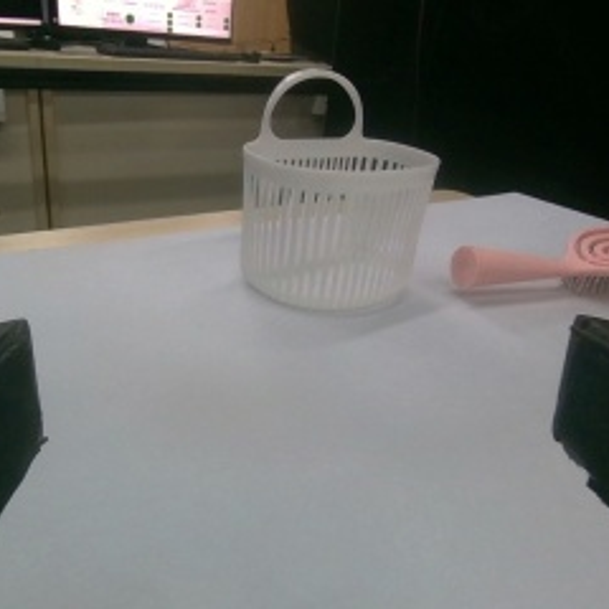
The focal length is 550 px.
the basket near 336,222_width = 11.9 cm
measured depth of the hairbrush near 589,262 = 41.5 cm
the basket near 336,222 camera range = 32.7 cm
